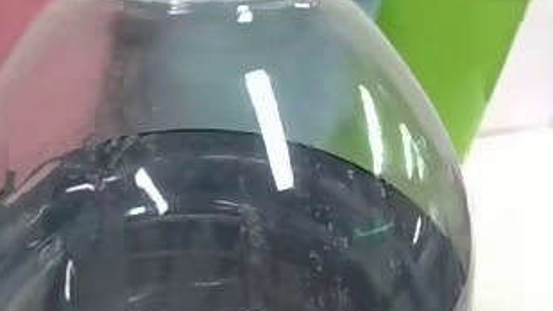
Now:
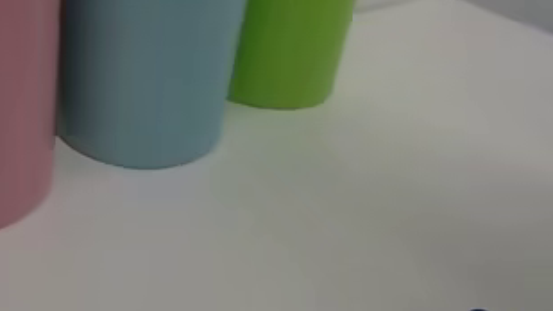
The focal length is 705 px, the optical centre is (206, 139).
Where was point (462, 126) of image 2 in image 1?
out of view
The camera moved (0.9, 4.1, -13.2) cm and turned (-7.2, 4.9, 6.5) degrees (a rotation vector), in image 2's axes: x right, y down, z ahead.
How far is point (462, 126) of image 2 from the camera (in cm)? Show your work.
Same point in image 1: out of view, so can't triangulate
Depth by eye: about 70.7 cm
